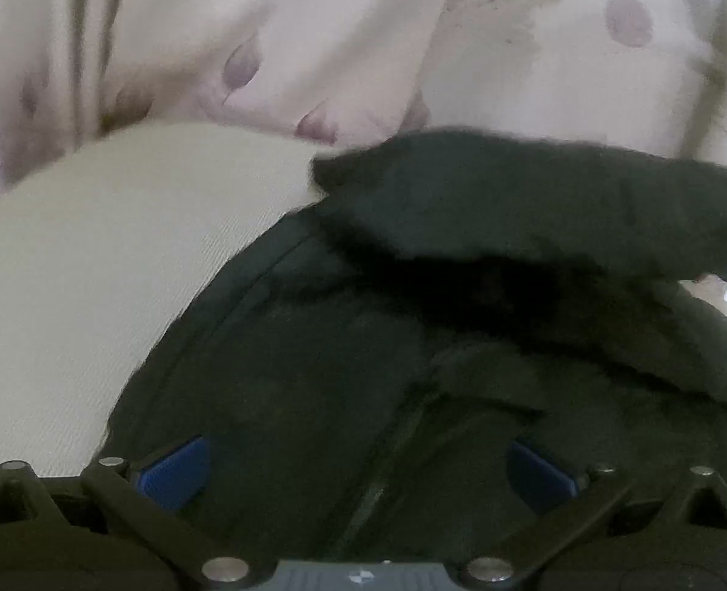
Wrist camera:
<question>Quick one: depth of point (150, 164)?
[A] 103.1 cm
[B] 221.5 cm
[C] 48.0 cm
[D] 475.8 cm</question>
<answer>[C] 48.0 cm</answer>
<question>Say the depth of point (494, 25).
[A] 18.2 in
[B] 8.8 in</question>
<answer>[A] 18.2 in</answer>
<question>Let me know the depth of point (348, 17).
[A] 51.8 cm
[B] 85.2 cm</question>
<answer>[A] 51.8 cm</answer>
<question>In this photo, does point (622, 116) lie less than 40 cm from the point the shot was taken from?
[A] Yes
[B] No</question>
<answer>[B] No</answer>
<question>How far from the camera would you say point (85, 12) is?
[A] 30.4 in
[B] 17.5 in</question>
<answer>[B] 17.5 in</answer>
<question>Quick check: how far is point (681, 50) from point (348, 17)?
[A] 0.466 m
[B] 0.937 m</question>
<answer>[A] 0.466 m</answer>
